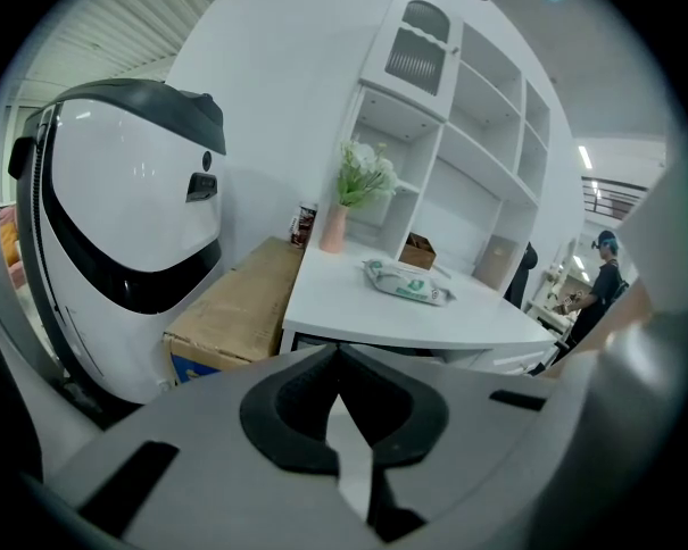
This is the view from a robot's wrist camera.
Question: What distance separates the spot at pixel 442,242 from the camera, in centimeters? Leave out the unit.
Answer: 81.3

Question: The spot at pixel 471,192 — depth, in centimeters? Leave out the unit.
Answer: 71.2

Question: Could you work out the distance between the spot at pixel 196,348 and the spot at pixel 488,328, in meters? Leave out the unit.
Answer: 0.513

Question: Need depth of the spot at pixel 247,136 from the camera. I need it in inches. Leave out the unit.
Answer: 20.1

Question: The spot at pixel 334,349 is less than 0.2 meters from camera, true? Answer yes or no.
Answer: yes

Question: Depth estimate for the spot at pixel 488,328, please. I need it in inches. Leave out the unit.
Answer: 11.8

